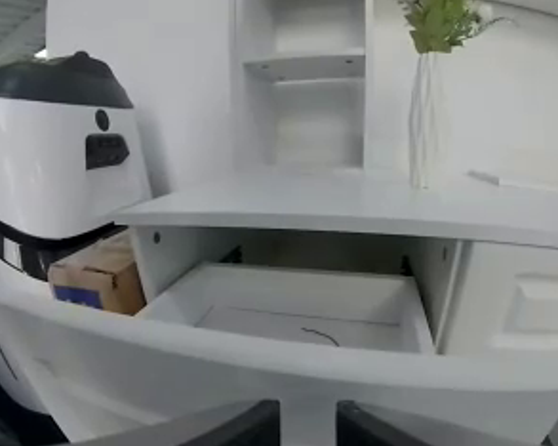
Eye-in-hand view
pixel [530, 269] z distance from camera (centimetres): 21.2
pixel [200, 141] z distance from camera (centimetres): 93.7
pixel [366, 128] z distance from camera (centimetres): 55.4
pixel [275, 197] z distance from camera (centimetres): 35.5
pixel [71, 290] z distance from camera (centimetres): 37.1
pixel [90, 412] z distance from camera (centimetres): 15.1
